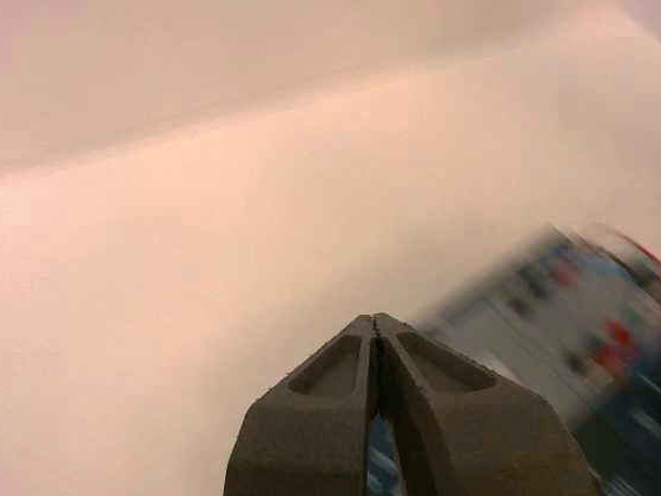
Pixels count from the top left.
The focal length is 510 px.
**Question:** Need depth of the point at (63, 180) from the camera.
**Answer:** Around 540 mm.

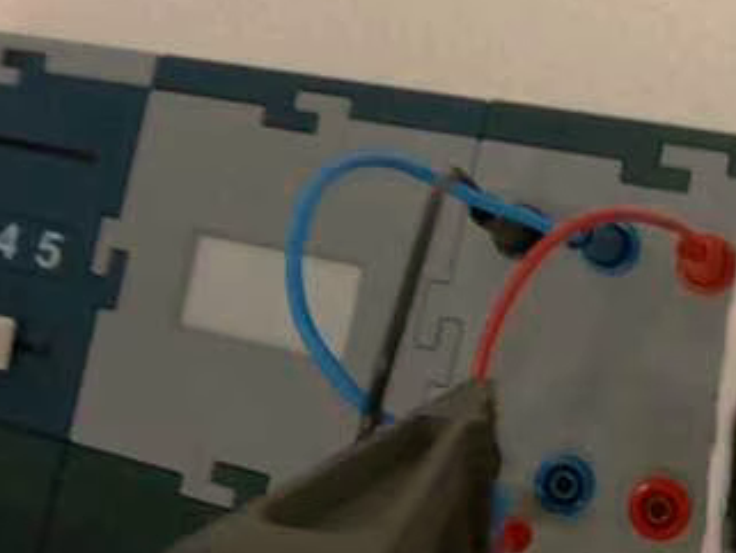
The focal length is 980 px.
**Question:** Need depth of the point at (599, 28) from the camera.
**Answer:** Around 322 mm.

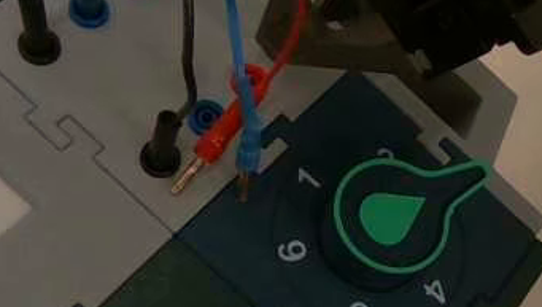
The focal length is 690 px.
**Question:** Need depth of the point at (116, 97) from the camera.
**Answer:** Around 249 mm.

